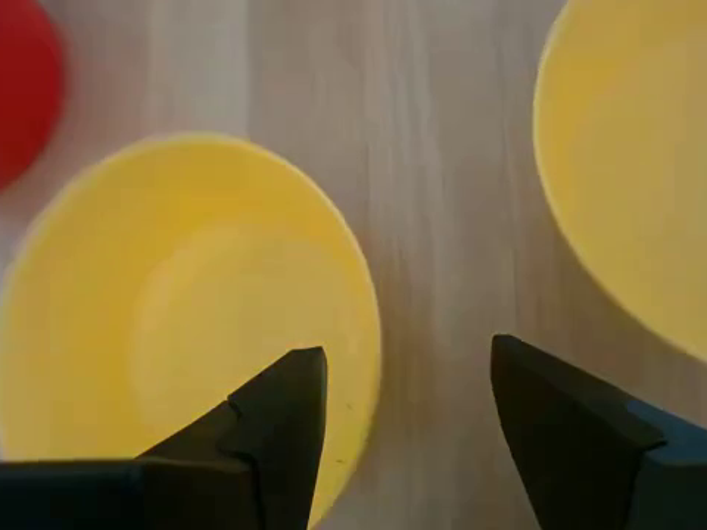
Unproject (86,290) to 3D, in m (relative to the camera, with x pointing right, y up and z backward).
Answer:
(-0.090, -0.009, -0.161)

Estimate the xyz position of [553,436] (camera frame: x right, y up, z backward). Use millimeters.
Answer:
(33, -28, -77)

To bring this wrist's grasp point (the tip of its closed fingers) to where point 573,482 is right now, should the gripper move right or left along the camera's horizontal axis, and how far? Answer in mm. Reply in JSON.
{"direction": "right", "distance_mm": 22}

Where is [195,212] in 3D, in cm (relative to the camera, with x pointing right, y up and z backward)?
(-5.4, 1.8, -16.3)

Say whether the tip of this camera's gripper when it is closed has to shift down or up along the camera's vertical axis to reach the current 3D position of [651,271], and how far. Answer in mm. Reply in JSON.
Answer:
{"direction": "up", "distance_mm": 18}

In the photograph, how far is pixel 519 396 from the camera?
8.9 centimetres

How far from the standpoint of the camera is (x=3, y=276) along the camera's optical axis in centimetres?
20.4

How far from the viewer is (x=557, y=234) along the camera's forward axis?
14.7 cm

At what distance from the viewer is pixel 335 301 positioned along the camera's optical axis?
0.527 feet

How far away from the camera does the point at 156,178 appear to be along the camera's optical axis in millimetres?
147

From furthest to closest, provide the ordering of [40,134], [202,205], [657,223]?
[40,134] → [202,205] → [657,223]

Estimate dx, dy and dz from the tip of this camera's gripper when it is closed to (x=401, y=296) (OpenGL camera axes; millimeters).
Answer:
(4, 10, -48)

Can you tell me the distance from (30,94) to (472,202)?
0.18 meters

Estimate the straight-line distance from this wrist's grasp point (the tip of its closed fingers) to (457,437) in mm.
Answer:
53

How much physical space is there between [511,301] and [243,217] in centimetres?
9.4

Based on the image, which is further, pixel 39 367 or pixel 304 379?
pixel 39 367

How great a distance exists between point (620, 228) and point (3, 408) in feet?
0.62

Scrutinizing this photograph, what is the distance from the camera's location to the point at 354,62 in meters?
0.17

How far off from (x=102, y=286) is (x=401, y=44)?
135 mm

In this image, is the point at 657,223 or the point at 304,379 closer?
the point at 304,379

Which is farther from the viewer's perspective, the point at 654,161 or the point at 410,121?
the point at 410,121

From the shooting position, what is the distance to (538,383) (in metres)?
0.08

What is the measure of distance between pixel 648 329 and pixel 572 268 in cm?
2.7

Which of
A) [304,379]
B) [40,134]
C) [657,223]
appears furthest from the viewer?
[40,134]

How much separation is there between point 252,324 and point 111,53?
0.14 meters

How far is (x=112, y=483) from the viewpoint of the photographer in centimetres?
3.6

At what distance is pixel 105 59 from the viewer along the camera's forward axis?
208mm
